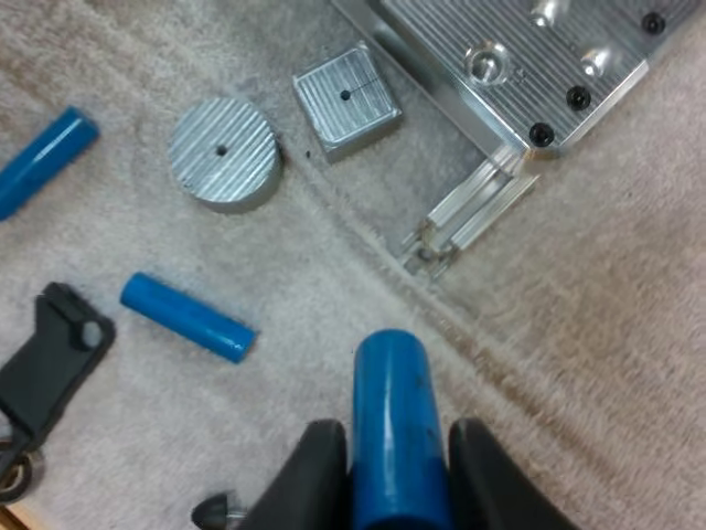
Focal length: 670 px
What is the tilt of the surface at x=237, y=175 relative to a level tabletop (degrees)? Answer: 2°
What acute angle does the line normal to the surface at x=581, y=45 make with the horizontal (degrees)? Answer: 88°
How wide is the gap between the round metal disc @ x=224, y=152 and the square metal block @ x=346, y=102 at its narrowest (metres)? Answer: 0.017m
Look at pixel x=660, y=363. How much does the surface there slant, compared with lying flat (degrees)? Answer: 0°
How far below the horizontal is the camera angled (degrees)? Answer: 85°
